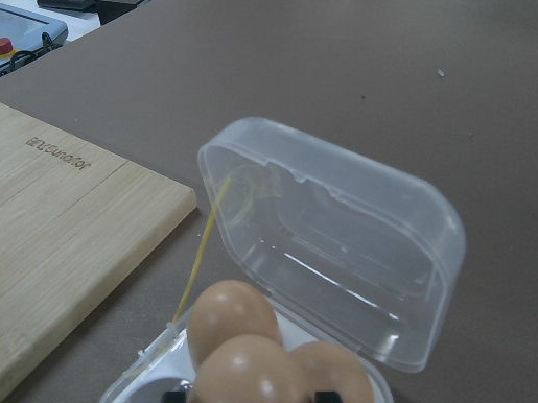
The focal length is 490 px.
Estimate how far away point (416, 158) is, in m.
0.366
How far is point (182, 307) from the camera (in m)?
0.282
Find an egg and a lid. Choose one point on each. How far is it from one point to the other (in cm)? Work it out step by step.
Egg: pixel (231, 309), depth ≈ 20.8 cm
Lid: pixel (352, 241), depth ≈ 21.7 cm
Gap across the image ≈ 6.1 cm
Depth gap = 21.7 − 20.8 = 0.9 cm
Straight-line distance = √(gap across the image² + depth gap²) = √(6.1² + 0.9²) = 6.2 cm
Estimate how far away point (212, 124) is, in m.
0.423
